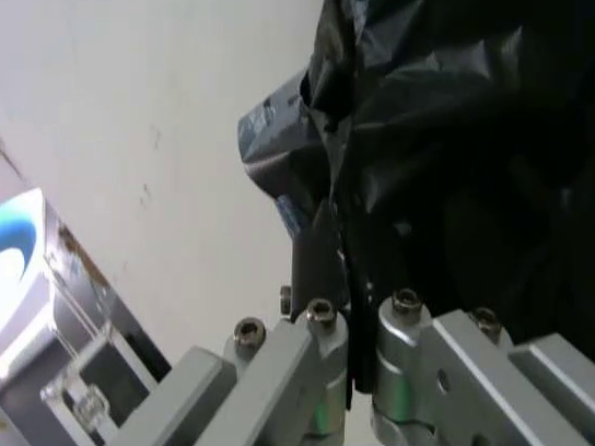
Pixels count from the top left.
Measure the surface at column 171, row 314 to the surface at column 138, row 207, straight line. I need it in mm.
Answer: About 185 mm
Kindly provide the distance between the surface at column 143, row 20 and the surface at column 290, row 47. I need it in mm.
Answer: About 208 mm
What's the distance to the surface at column 300, row 26 from the camera position? I need it in mm.
Answer: About 321 mm
At what distance from the camera does the surface at column 124, row 208 appear? I need it in mm.
Answer: About 636 mm
